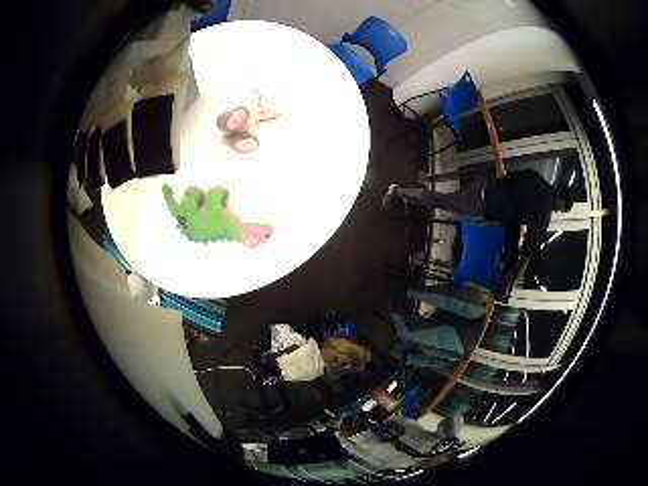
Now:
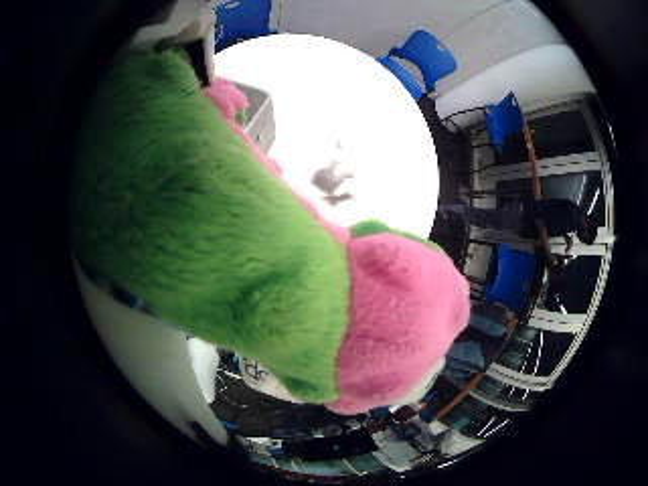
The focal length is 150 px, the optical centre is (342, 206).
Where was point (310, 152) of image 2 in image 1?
[222, 106]
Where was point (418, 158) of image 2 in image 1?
[341, 113]
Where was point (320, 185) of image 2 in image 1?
[218, 125]
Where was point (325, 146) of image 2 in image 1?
[236, 100]
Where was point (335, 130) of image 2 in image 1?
[248, 87]
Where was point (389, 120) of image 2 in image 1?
[310, 79]
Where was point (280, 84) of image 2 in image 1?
[212, 58]
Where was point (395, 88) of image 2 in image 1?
[328, 56]
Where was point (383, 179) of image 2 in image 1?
[296, 128]
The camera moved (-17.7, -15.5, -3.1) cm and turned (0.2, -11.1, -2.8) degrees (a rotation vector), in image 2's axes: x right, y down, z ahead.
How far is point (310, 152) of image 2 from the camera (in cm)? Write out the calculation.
In image 1: (222, 106)
Lens distortion: too large to triangulate
Estimated depth ≈ 39.1 cm
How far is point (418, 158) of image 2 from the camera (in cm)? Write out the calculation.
In image 1: (341, 113)
Lens distortion: too large to triangulate
Estimated depth ≈ 52.0 cm
